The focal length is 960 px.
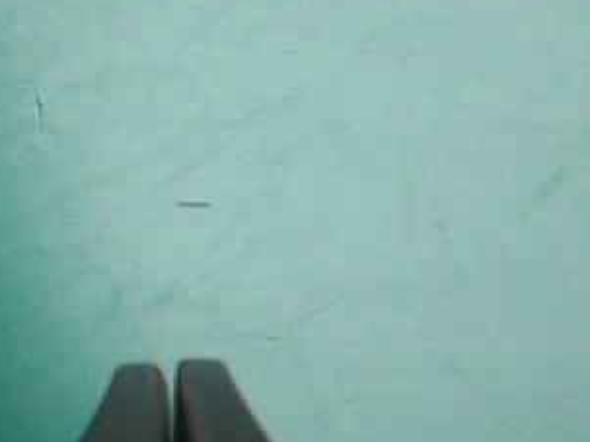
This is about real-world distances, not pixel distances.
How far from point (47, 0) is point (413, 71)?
0.099 m

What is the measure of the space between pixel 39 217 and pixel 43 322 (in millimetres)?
26

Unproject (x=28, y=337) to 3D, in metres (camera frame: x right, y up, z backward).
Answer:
(-0.064, -0.028, -0.227)

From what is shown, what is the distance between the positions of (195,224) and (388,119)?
0.059m

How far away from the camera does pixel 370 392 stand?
0.803ft

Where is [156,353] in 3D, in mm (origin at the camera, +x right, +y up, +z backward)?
(-34, -32, -234)

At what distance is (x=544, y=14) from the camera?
0.275 meters

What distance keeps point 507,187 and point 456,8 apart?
51mm

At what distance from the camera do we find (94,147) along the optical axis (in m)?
0.239

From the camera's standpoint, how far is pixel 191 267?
239 millimetres

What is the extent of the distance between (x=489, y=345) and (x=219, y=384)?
156mm

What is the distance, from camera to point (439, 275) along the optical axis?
254 millimetres

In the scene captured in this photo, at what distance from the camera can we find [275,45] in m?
0.255

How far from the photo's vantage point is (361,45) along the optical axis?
0.855 ft

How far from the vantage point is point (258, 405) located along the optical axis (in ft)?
0.780

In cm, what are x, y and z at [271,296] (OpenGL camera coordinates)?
(-0.6, -1.9, -24.3)

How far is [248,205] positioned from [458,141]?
0.195ft

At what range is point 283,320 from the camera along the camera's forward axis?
0.243 meters
